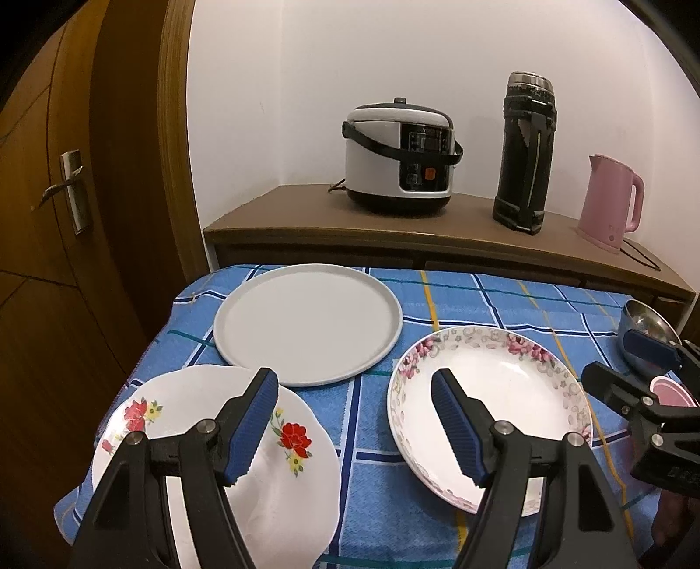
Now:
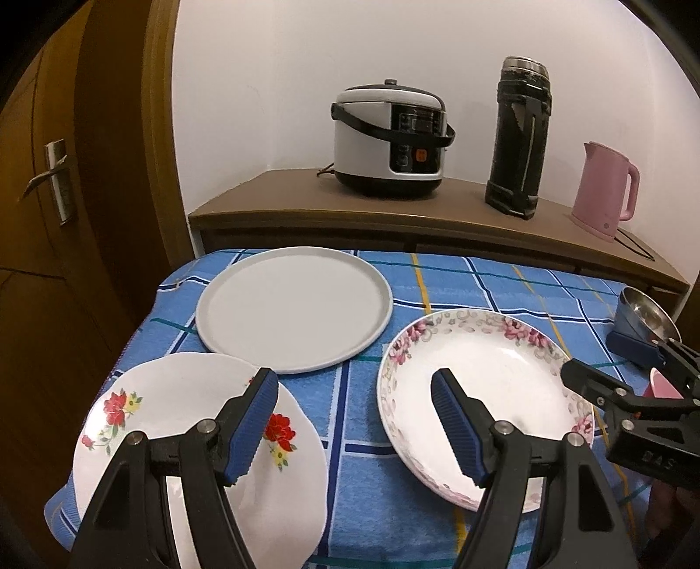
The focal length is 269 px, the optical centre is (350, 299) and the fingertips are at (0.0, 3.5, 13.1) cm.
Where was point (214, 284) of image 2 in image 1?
[231, 299]
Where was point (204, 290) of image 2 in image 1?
[220, 305]
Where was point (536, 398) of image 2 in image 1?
[537, 410]
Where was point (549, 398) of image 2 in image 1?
[550, 410]
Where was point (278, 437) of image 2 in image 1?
[294, 444]
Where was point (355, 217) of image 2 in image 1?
[366, 235]
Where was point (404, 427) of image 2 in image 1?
[412, 437]
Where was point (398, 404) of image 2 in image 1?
[407, 416]
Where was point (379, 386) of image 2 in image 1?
[389, 398]
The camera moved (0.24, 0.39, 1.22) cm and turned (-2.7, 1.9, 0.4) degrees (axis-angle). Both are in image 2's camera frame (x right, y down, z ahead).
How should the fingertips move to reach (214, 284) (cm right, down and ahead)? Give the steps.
In image 1: (231, 299)
Lens distortion: small
Without the rotation = (231, 299) rotated by (2.7, -1.9, -0.4) degrees = (220, 287)
Parallax in x = 220 − 214 = 6 px, too small to triangulate
Estimated depth ≈ 25.2 cm
Right of the camera ≈ -14.1 cm
Down from the camera ≈ -1.6 cm
From the fingertips = (right, down, depth) − fingertips = (-14.1, -1.6, 25.2) − (0.0, 3.5, 13.1) = (-14.1, -5.1, 12.1) cm
Between the fingers? no
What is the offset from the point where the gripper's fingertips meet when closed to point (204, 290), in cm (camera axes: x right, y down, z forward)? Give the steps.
In image 1: (220, 305)
Lens distortion: too large to triangulate
Estimated depth ≈ 23.7 cm
Right of the camera ≈ -14.5 cm
Down from the camera ≈ -0.9 cm
From the fingertips = (right, down, depth) − fingertips = (-14.5, -0.9, 23.7) − (0.0, 3.5, 13.1) = (-14.5, -4.4, 10.6) cm
Between the fingers? no
